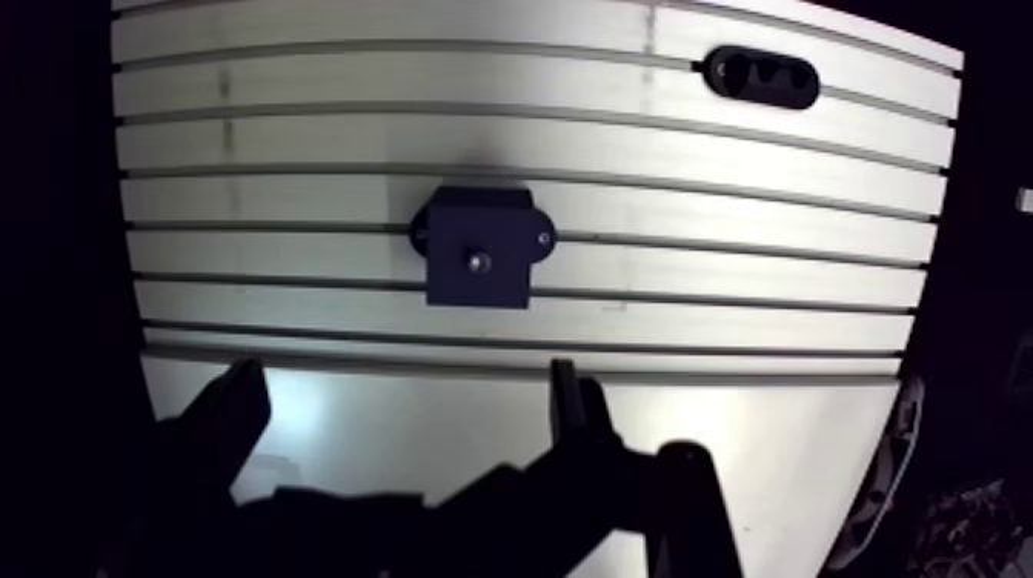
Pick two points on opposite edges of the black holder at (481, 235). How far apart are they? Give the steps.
Real size ≈ 11.3 cm
Opposite edges: (412, 245), (552, 249)
Size in pixels = √((552 − 412)² + (249 − 245)²) = 140 px
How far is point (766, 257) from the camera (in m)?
0.491
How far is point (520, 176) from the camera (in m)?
0.466
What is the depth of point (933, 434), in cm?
175.1
